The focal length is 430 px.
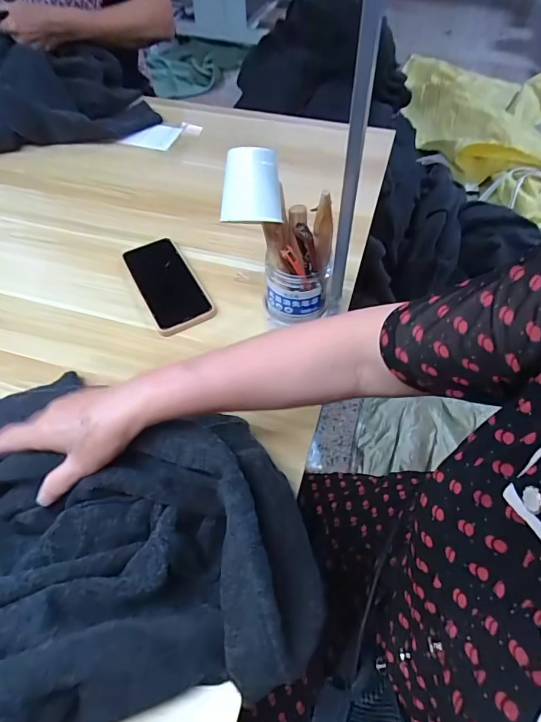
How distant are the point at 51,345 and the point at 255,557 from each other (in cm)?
37.3

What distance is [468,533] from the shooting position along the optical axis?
0.810 ft

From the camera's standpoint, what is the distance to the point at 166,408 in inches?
13.49

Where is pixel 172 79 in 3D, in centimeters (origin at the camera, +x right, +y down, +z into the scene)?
(-46.8, -134.3, 206.3)

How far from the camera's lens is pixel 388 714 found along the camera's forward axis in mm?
334

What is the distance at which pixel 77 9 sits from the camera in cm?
79.5

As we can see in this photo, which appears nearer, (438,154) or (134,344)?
(134,344)

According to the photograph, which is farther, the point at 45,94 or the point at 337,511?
the point at 45,94

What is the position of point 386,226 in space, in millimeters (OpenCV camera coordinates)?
(343, -398, 1282)

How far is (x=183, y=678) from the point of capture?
12.21 inches

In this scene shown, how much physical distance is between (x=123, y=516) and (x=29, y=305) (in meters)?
0.349

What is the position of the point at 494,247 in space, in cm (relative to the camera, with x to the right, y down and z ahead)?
(69.5, -35.2, 134.0)

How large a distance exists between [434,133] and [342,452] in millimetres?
1697

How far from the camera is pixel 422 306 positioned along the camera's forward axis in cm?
30.1

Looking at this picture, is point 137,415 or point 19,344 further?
point 19,344

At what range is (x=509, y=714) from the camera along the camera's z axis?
0.631 ft

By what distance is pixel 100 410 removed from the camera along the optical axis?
336mm

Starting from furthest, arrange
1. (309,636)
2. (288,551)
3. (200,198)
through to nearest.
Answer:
(200,198) > (288,551) > (309,636)

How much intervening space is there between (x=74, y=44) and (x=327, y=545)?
0.978 metres

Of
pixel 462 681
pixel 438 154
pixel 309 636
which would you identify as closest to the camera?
pixel 462 681

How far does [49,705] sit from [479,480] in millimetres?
306

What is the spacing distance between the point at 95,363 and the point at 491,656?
460 millimetres

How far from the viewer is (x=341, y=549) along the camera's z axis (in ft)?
1.717
